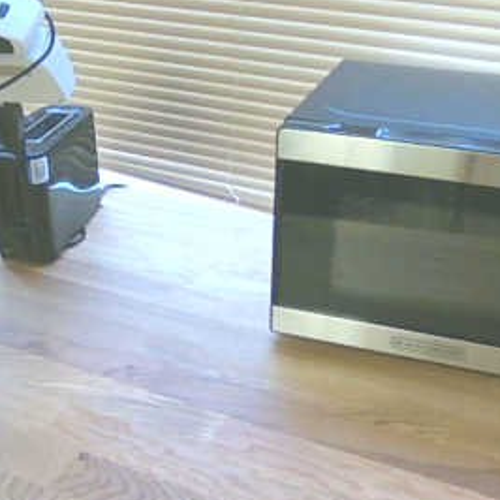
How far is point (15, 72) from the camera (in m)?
0.76
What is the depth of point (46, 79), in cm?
76.1
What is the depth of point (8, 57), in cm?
73.3
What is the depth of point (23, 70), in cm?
76.2
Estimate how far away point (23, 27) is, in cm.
71.2
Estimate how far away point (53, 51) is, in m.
0.75
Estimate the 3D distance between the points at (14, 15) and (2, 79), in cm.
8.1
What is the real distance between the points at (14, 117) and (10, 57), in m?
0.11
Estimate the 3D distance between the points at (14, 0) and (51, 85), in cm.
8.6
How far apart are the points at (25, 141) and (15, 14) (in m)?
0.20
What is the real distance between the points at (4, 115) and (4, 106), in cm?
1.6
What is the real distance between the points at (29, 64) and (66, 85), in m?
0.04
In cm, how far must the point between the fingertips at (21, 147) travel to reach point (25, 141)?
1.2
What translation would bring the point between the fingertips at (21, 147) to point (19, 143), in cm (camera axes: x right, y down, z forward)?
0.5, 0.0, -2.5
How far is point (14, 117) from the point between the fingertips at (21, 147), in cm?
6.4
